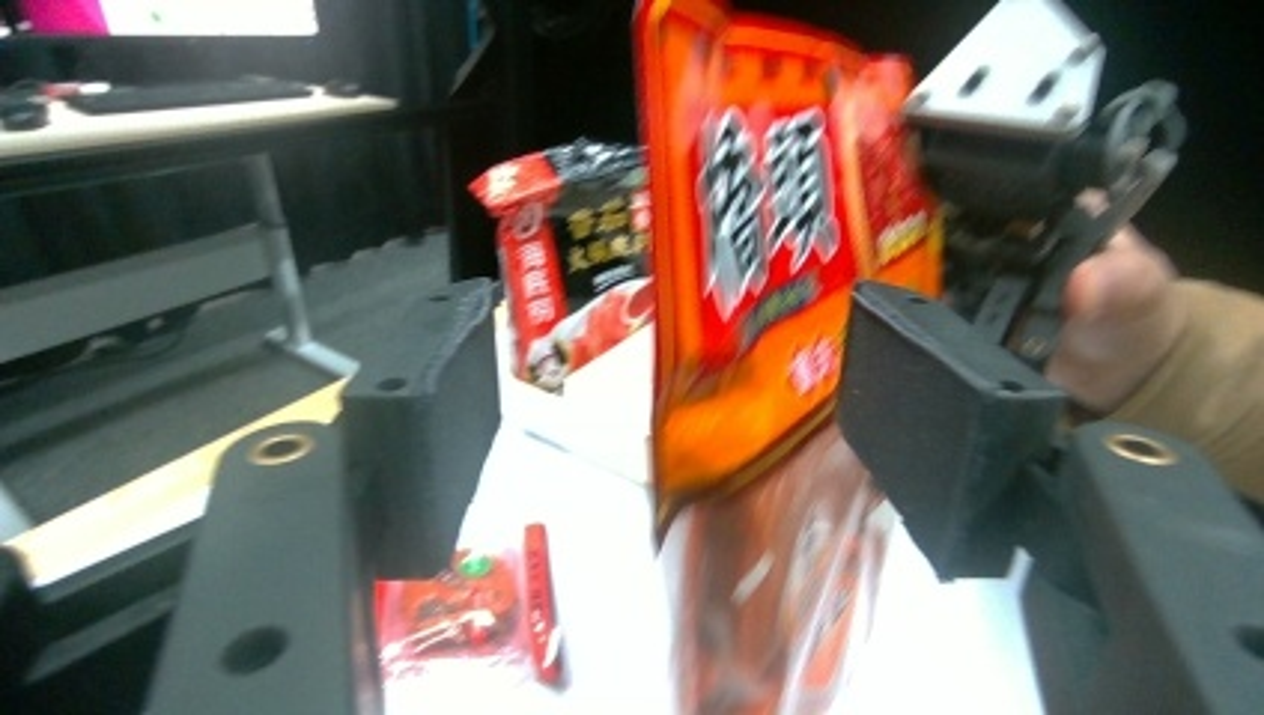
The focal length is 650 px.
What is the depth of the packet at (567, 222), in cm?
47.5
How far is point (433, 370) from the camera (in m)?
0.078
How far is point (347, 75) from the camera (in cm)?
223.1
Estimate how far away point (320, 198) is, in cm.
231.0
